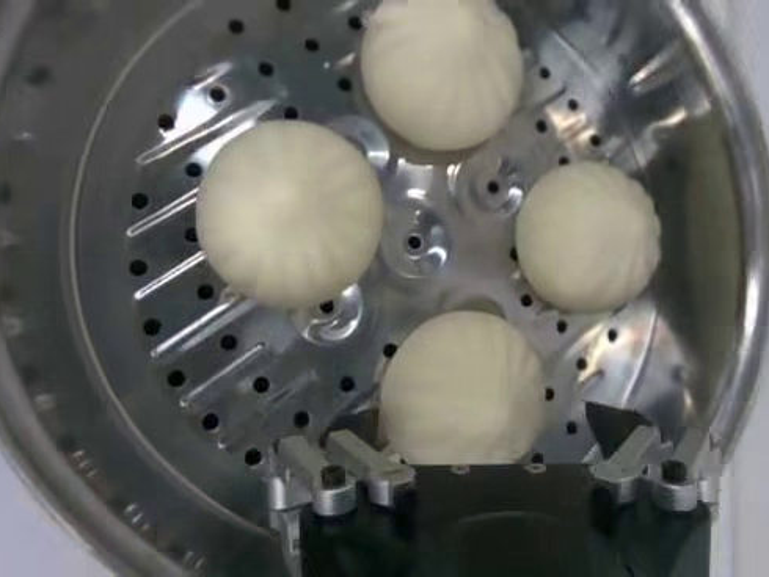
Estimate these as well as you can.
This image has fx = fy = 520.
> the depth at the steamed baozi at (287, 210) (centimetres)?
19.0 cm, roughly.
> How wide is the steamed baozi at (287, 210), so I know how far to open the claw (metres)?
Approximately 0.070 m.
